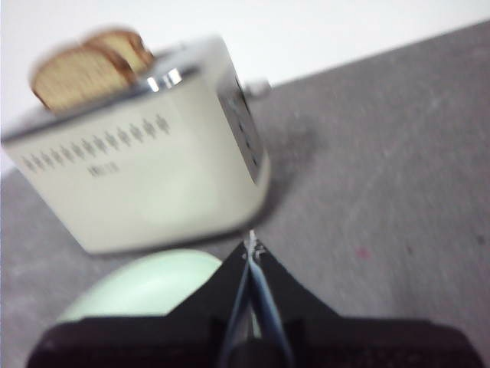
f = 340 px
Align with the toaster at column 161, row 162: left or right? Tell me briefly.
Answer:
Confirmed: left.
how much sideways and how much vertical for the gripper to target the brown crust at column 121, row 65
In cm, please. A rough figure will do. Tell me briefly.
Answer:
I'd say 11 centimeters to the left and 6 centimeters up.
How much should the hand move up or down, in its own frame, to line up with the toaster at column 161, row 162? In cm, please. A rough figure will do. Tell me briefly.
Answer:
It's 3 centimeters down in the gripper's frame.
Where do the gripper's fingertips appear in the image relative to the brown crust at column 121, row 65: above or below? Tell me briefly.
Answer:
The gripper's fingertips appear below the brown crust at column 121, row 65 in the image.
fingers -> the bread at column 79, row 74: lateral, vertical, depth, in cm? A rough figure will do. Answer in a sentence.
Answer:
Move 15 centimeters to the left, 5 centimeters up and 20 centimeters forward.
